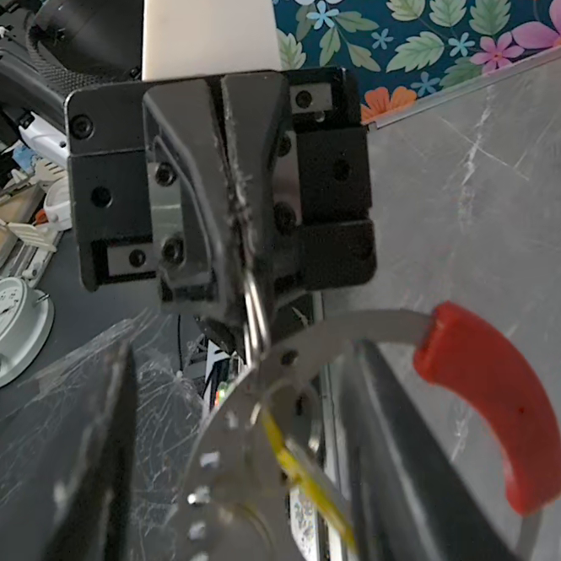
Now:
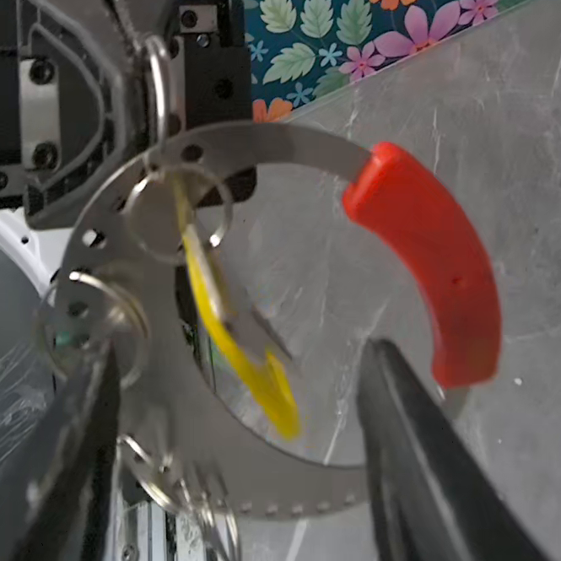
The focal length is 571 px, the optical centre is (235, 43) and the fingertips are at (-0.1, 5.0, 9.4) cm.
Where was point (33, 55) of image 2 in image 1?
[158, 160]
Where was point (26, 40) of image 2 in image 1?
[151, 146]
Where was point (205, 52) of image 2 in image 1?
[320, 134]
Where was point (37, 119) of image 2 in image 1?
[164, 215]
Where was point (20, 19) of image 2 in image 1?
[146, 127]
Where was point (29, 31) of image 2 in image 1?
[153, 140]
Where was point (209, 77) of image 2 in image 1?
[325, 160]
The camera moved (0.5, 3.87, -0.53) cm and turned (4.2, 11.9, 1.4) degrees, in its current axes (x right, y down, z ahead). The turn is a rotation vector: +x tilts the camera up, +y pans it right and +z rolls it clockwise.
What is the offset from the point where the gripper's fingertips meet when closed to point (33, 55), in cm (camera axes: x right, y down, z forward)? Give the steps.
In image 1: (158, 160)
Lens distortion: small
With the camera's turn undone = (158, 160) rotated by (-4.2, -11.9, -1.4) degrees = (33, 215)
Disparity in y = 215 - 55 = 160 px
Pixels from centre = 215 - 43 = 172 px
Depth = (focal length · move down - pixels from centre · move ahead) / disparity = (571 · 3.87 - 172 · (-0.53)) / 160 = (2209.77 - (-91.16)) / 160 = 2300.93 / 160 = 14.4 cm
Right of the camera = (x - centre x) · depth / focal length = (33 - 235) · 14.4 / 571 = -5.1 cm
Down from the camera = (y - centre y) · depth / focal length = (55 - 43) · 14.4 / 571 = 0.3 cm
From the fingertips = (right, down, depth) - fingertips = (-5.1, 0.3, 14.4) - (-0.1, 5.0, 9.4) = (-5.0, -4.7, 5.0) cm
Would the fingertips close on that exact spot? no
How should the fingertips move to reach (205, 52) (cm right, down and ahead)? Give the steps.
In image 1: (320, 134)
Lens distortion: small
With the camera's turn undone = (320, 134) rotated by (-4.2, -11.9, -1.4) degrees = (204, 176)
Disparity in y = 176 - 52 = 124 px
Pixels from centre = 176 - 43 = 133 px
Depth = (focal length · move down - pixels from centre · move ahead) / disparity = (571 · 3.87 - 133 · (-0.53)) / 124 = (2209.77 - (-70.49)) / 124 = 2280.26 / 124 = 18.4 cm
Right of the camera = (x - centre x) · depth / focal length = (205 - 235) · 18.4 / 571 = -1.0 cm
Down from the camera = (y - centre y) · depth / focal length = (52 - 43) · 18.4 / 571 = 0.3 cm
From the fingertips = (right, down, depth) - fingertips = (-1.0, 0.3, 18.4) - (-0.1, 5.0, 9.4) = (-0.9, -4.7, 9.0) cm
Would the fingertips close on that exact spot? no
